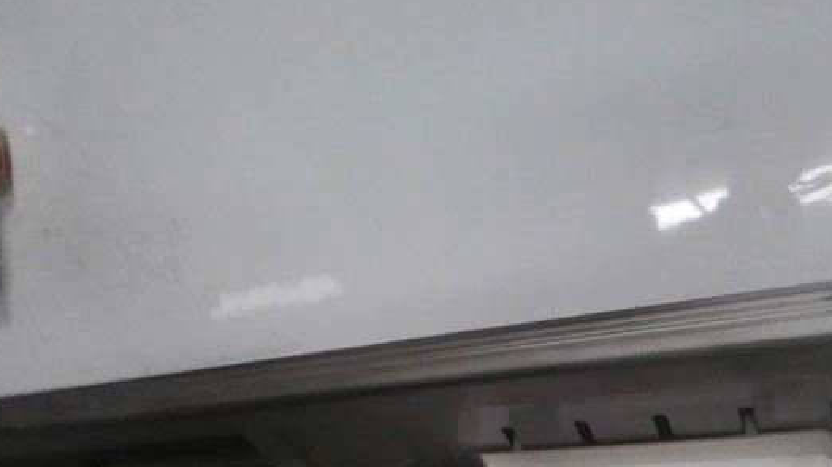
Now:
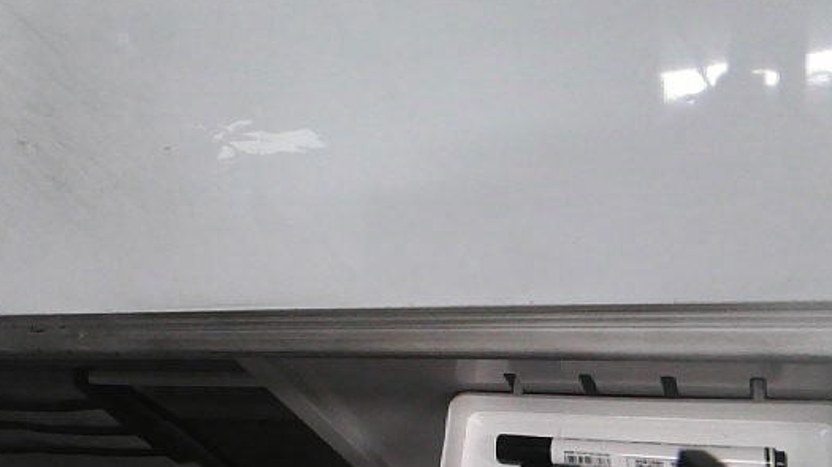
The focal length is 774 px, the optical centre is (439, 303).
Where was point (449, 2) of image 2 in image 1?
[414, 62]
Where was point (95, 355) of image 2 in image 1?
[108, 422]
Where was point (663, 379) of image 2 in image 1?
[655, 419]
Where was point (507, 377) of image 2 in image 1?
[506, 434]
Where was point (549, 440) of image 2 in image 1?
out of view
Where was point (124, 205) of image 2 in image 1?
[136, 274]
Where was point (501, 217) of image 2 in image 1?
[474, 246]
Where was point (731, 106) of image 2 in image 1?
[663, 123]
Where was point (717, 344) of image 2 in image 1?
[680, 342]
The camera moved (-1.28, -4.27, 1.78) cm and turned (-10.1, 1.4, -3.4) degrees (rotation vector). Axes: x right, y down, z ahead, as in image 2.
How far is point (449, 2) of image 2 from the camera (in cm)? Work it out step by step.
In image 1: (414, 62)
Lens distortion: small
With the camera's turn undone = (414, 62) rotated by (10.1, -1.4, 3.4) degrees = (412, -100)
Parallax in y = -100 - 2 = -102 px
Pixels from centre = -100 - 303 = -403 px
Depth = (focal length · move down - pixels from centre · move ahead) / parallax = (774 · (-4.27) - (-403) · 1.78) / (-102) = (-3304.98 - (-717.34)) / (-102) = -2587.64 / (-102) = 25.4 cm
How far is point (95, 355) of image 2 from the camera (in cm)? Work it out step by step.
In image 1: (108, 422)
Lens distortion: small
With the camera's turn undone = (108, 422) rotated by (10.1, -1.4, 3.4) degrees = (86, 265)
Parallax in y = 265 - 355 = -90 px
Pixels from centre = 265 - 303 = -38 px
Depth = (focal length · move down - pixels from centre · move ahead) / parallax = (774 · (-4.27) - (-38) · 1.78) / (-90) = (-3304.98 - (-67.64)) / (-90) = -3237.34 / (-90) = 36.0 cm
